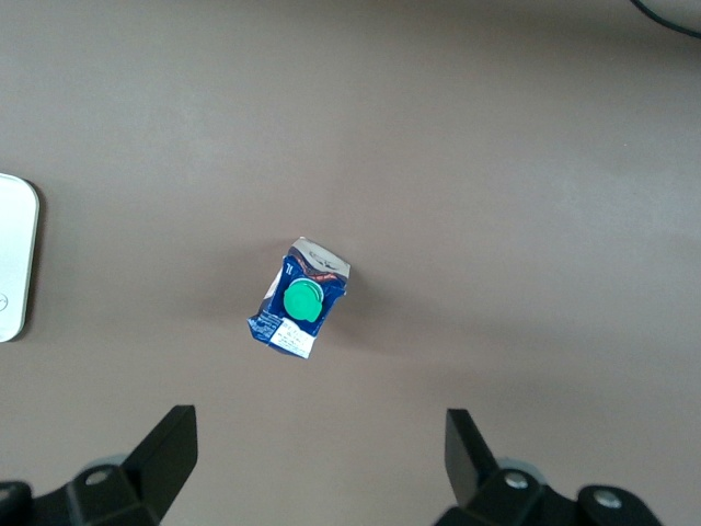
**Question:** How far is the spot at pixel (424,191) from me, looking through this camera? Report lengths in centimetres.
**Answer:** about 53.6 centimetres

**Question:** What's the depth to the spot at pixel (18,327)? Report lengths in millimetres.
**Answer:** about 554 millimetres

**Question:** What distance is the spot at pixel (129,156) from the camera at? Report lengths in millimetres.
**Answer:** about 534 millimetres

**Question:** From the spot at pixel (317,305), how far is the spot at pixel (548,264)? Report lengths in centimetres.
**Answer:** about 34.4 centimetres

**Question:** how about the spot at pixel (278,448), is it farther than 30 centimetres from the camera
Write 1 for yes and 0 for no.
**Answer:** 1

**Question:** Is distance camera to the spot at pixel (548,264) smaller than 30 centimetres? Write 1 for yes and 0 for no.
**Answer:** 0

